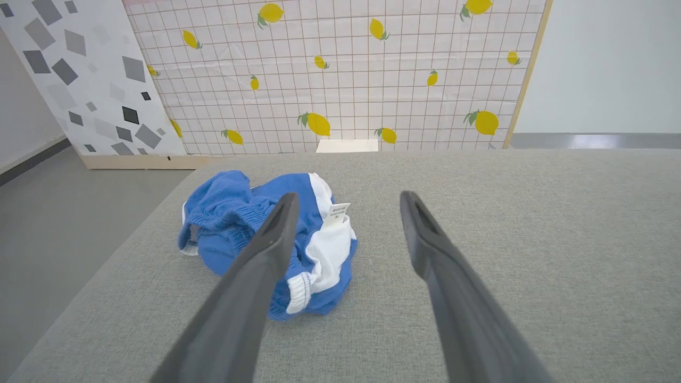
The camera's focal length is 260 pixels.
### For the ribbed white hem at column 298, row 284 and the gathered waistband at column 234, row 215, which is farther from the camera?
The gathered waistband is further.

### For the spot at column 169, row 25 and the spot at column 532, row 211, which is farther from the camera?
The spot at column 169, row 25 is further.

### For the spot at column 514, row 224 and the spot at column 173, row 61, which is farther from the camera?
The spot at column 173, row 61 is further.

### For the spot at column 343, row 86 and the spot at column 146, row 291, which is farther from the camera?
The spot at column 343, row 86 is further.

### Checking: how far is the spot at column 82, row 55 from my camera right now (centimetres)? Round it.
It's 87 centimetres away.

